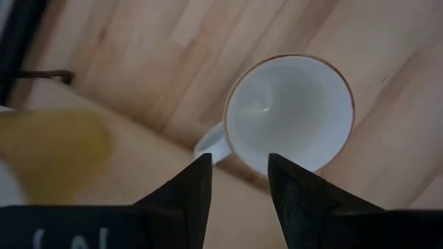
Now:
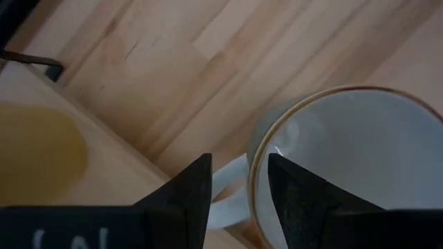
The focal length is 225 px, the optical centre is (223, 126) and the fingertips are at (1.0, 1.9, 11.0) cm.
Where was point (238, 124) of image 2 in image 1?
[218, 92]
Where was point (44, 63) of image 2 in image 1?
[57, 75]
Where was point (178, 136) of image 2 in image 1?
[176, 111]
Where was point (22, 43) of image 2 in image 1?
[34, 61]
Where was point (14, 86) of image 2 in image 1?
[45, 96]
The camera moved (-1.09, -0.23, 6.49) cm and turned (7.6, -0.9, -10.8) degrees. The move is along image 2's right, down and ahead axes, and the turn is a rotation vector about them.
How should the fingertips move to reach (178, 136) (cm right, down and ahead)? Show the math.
In image 1: (176, 111)
Lens distortion: small
Corrected for the turn = (176, 111) rotated by (-7.6, 0.9, 10.8) degrees = (181, 133)
Parallax in x = 181 - 178 = 3 px, too small to triangulate
Depth by eye: about 21.9 cm
Right of the camera = (x - centre x) * depth / focal length = (178 - 223) * 21.9 / 225 = -4.4 cm
Down from the camera = (y - centre y) * depth / focal length = (136 - 126) * 21.9 / 225 = 1.0 cm
Offset = (right, down, depth) - fingertips = (-4.4, 1.0, 21.9) - (1.0, 1.9, 11.0) = (-5.4, -0.9, 10.9) cm
Would the fingertips close on that exact spot? no
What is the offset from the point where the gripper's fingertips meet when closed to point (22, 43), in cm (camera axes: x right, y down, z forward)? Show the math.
In image 1: (34, 61)
Lens distortion: small
Corrected for the turn = (34, 61) rotated by (-7.6, 0.9, 10.8) degrees = (59, 61)
Parallax in x = 59 - 22 = 37 px
Pixels from centre = 59 - 223 = -164 px
Depth = (focal length * move right - pixels from centre * move ahead) / parallax = (225 * (-1.09) - (-164) * 6.49) / 37 = (-245.25 - (-1064.36)) / 37 = 819.11 / 37 = 22.1 cm
Right of the camera: about -20.0 cm
Down from the camera: about -8.3 cm
Offset = (right, down, depth) - fingertips = (-20.0, -8.3, 22.1) - (1.0, 1.9, 11.0) = (-21.0, -10.2, 11.1) cm
Would the fingertips close on that exact spot? no
